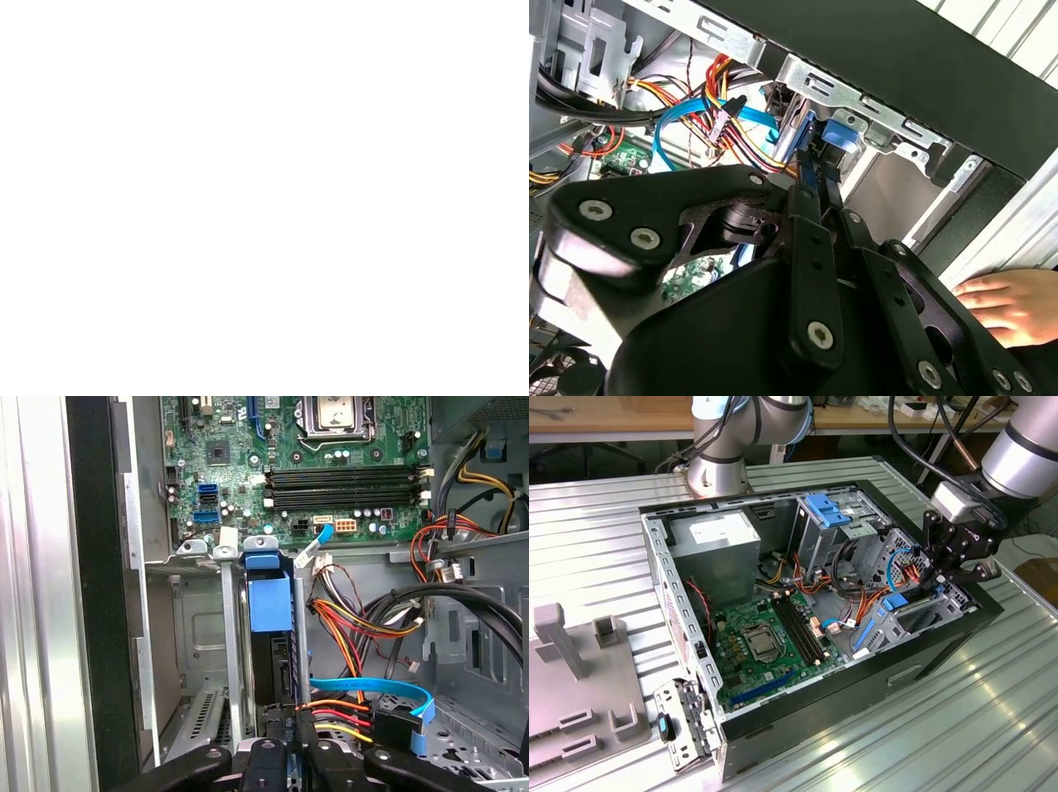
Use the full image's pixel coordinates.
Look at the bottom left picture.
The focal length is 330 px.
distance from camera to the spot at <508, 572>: 22 centimeters
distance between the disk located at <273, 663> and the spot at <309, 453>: 22 centimeters
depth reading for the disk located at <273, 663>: 17 centimeters
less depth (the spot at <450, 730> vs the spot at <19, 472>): The spot at <450, 730>
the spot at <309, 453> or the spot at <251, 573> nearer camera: The spot at <251, 573>
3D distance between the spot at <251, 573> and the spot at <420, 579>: 20 centimeters
